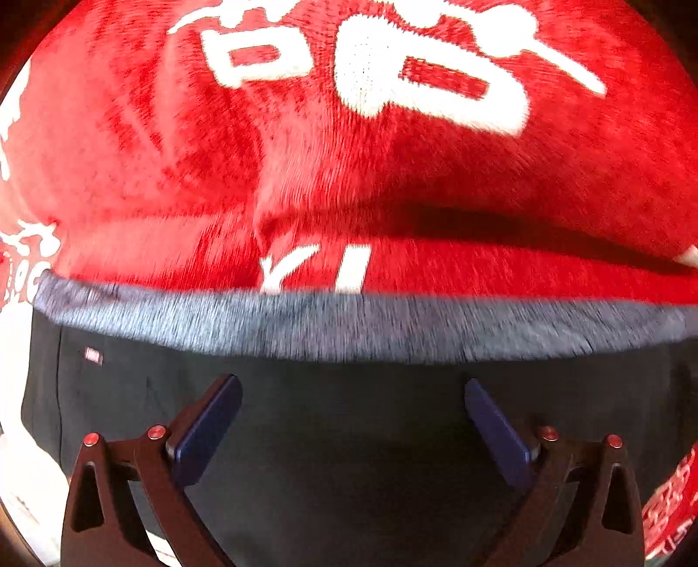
Q: The spot at (443,218) is how far from the camera?
A: 145 mm.
Q: When you look at this picture and think about how far things are from the camera, which would you say is nearer, the spot at (451,219) or the spot at (195,437)?
A: The spot at (195,437) is closer to the camera.
Q: Tell me the distance between the camera and the spot at (254,476).
A: Estimated at 119 mm.
Q: What distance is the spot at (169,406) from the camera at?
A: Maybe 134 mm.
Q: How far back from the lens is the spot at (514,458)?
A: The spot at (514,458) sits about 62 mm away.
